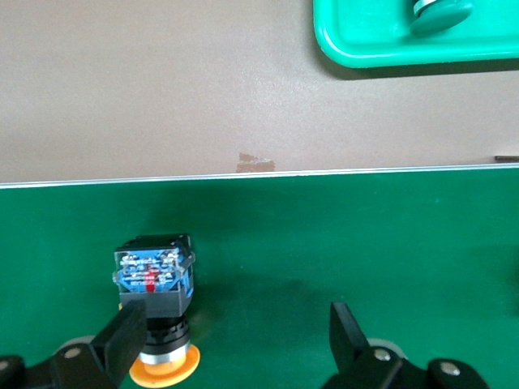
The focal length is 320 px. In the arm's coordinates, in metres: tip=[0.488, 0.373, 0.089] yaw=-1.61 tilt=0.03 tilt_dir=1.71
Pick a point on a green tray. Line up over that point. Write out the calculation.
Green tray: at (359, 32)
Going straight down, the gripper lands at: (244, 289)
Error right in the picture: about 0.083 m
Error up in the picture: about 0.170 m
Picture right, in the arm's axes = (cos(yaw), sin(yaw)) = (cos(-1.61), sin(-1.61)) = (-0.039, -0.999)
Picture up, in the arm's axes = (-sin(yaw), cos(yaw)) = (0.999, -0.039)
Move = error right * picture right + error up * picture up = 0.083 * (-0.039, -0.999) + 0.170 * (0.999, -0.039) = (0.167, -0.090) m
Target = tip + move = (0.488, 0.373) + (0.167, -0.090) = (0.655, 0.283) m
Length of the move = sqrt(0.167^2 + (-0.090)^2) = 0.190 m
Lined up before moving (within 0.02 m)? 0.190 >= 0.02, so no
